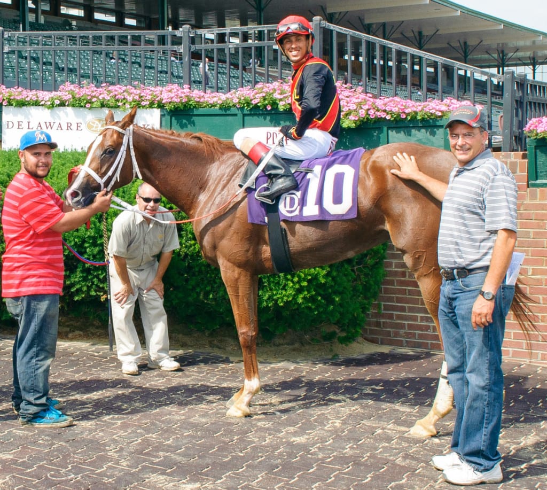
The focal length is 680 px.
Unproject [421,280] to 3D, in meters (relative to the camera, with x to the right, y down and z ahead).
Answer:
(1.03, 0.25, 4.70)

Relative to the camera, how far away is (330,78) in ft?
16.6

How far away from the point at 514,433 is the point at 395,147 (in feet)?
7.16

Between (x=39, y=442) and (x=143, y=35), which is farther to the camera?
(x=143, y=35)

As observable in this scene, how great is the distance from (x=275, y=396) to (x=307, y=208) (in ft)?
5.77

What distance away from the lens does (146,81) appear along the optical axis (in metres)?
15.5

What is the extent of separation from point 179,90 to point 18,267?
6.30 m

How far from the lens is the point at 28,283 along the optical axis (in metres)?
4.76

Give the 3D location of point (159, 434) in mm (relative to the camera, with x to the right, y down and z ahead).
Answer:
(-788, 1312, 4695)

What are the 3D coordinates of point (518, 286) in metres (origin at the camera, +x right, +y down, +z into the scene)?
(1.62, 0.28, 4.49)

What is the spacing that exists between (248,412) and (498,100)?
19.6 m

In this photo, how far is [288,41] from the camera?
16.6 ft

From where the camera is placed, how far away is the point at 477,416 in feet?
12.2

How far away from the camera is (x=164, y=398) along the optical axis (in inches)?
220

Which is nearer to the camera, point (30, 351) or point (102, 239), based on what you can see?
point (30, 351)

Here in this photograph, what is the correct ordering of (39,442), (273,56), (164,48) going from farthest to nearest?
1. (273,56)
2. (164,48)
3. (39,442)

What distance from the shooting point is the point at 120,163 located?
5262mm

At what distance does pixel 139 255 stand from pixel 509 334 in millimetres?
3854

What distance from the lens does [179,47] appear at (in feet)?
36.1

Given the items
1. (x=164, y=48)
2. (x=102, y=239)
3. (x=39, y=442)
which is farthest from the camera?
(x=164, y=48)

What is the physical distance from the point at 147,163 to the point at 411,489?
3180 mm

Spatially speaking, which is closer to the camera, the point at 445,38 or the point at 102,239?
the point at 102,239

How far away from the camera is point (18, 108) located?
11.7m
